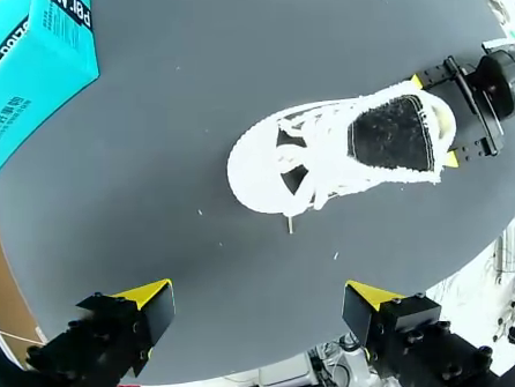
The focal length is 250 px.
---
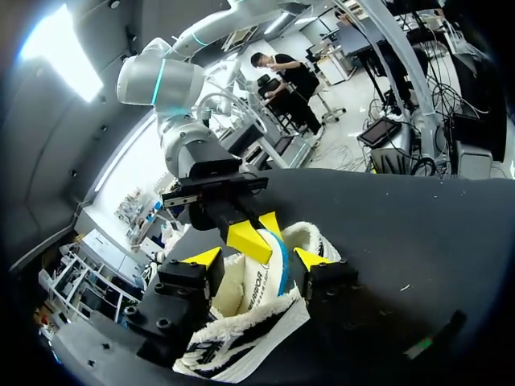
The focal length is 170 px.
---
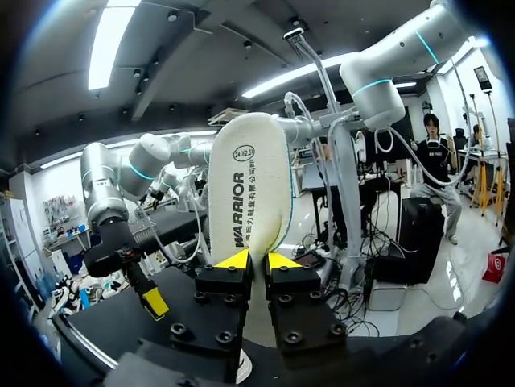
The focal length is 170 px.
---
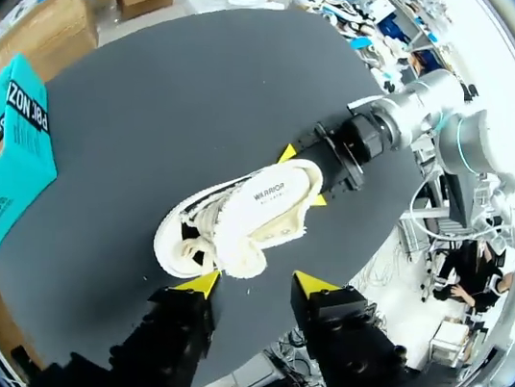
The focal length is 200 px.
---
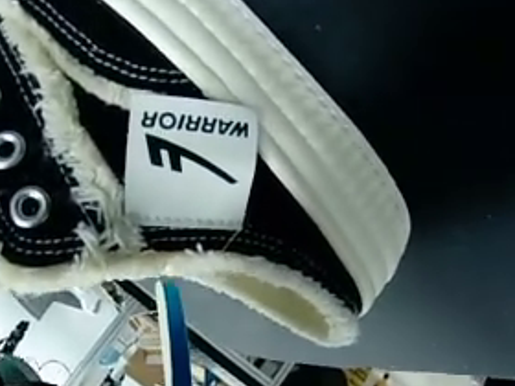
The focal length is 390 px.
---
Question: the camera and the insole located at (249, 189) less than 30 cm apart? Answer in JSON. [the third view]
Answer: {"estimate": true}

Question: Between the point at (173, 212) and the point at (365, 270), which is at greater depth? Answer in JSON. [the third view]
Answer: {"estimate": "point at (173, 212)"}

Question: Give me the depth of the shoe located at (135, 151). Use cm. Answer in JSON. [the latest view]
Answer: {"estimate_cm": 9.7}

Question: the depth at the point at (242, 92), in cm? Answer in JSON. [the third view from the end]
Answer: {"estimate_cm": 429.4}

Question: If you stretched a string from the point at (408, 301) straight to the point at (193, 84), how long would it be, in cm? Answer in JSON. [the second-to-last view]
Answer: {"estimate_cm": 256.6}

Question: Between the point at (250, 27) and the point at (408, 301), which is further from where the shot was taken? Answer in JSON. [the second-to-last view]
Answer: {"estimate": "point at (408, 301)"}

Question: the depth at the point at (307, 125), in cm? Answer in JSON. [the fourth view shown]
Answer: {"estimate_cm": 37.0}

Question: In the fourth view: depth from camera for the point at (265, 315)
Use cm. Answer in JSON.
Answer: {"estimate_cm": 29.6}

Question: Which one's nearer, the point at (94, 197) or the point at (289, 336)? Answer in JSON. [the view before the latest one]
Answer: {"estimate": "point at (94, 197)"}

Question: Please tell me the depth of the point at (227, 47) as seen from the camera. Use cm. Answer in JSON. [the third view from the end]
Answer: {"estimate_cm": 227.2}

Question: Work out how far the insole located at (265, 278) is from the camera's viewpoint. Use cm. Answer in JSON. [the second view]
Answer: {"estimate_cm": 12.6}

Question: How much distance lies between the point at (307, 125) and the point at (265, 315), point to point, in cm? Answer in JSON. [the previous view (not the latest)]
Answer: {"estimate_cm": 35.5}

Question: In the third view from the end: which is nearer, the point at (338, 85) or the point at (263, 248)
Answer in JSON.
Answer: {"estimate": "point at (263, 248)"}

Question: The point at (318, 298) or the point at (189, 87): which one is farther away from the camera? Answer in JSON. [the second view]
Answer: {"estimate": "point at (189, 87)"}

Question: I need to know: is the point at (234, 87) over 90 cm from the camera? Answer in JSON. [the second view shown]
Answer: {"estimate": true}

